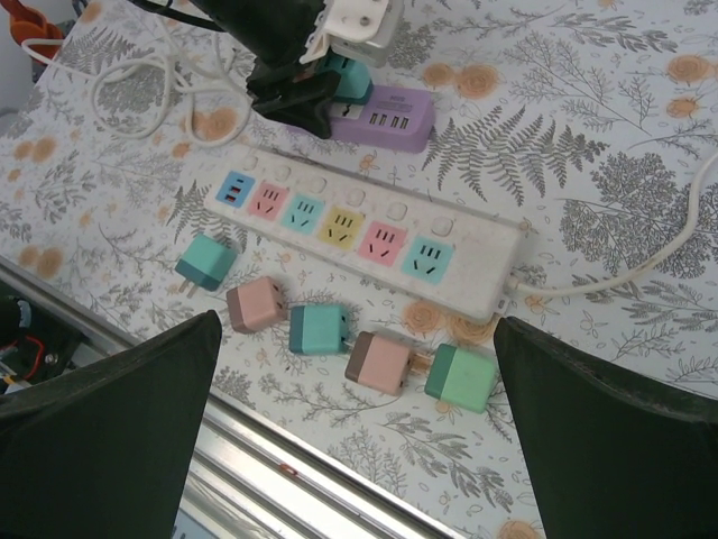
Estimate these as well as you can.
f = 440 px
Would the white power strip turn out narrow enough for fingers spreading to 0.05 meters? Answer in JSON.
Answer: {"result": false}
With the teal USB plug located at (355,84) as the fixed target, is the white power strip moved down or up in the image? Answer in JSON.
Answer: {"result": "up"}
